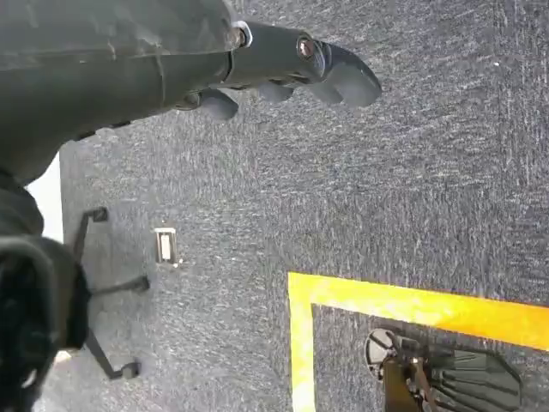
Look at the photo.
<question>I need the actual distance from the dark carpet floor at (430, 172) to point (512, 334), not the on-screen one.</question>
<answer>28.5 centimetres</answer>
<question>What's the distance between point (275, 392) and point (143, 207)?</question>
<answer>62.7 centimetres</answer>
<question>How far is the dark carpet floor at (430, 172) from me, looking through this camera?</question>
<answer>62.2 centimetres</answer>
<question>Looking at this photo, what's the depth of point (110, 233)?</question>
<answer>119.1 centimetres</answer>
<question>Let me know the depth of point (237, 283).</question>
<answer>88.1 centimetres</answer>
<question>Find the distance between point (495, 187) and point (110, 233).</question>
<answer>108.2 centimetres</answer>
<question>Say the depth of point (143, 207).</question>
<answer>108.7 centimetres</answer>
